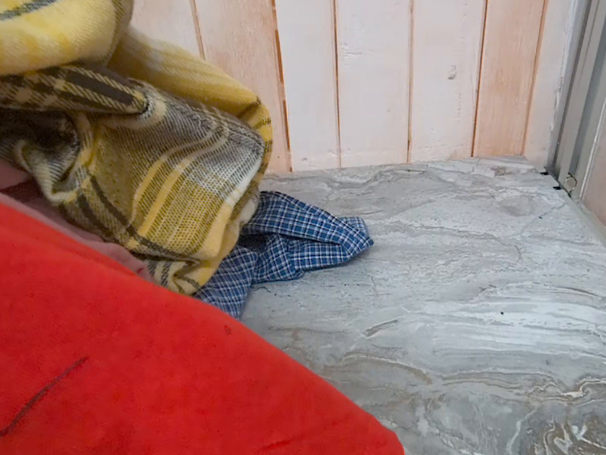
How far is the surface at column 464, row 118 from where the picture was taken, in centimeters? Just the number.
47.5
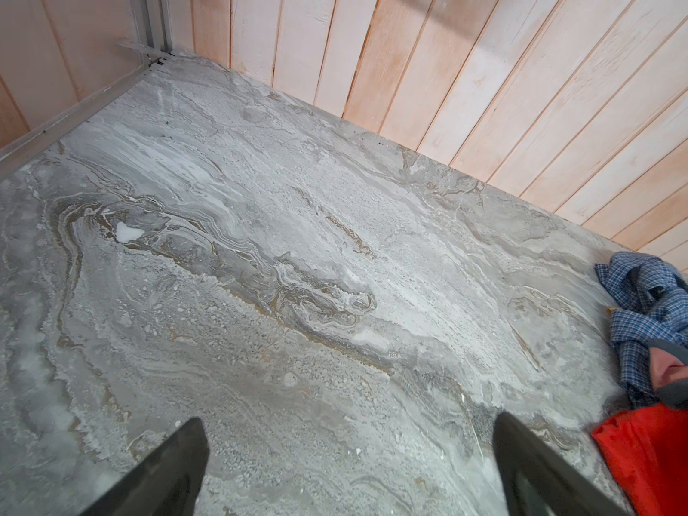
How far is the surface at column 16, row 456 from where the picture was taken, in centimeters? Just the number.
15.9
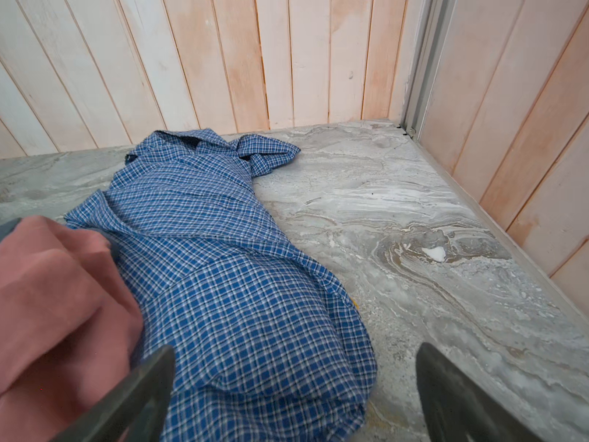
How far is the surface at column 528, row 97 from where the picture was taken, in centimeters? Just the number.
28.2
